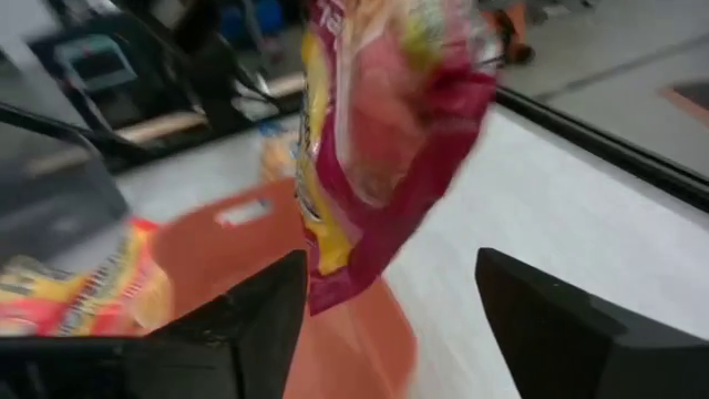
In the eye-in-hand camera, how far vertically is the packet @ (377, 132) from the gripper's approach line, in mm? Return JSON. Use signs: + is up. -> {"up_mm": 42}
For the packet @ (377, 132), what's the left/right correction for the gripper, in mm? Return JSON. Use signs: + is left. -> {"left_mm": 6}
Where along the depth axis is the packet @ (377, 132), counting from the camera, in mm? Return JSON. -> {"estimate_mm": 77}
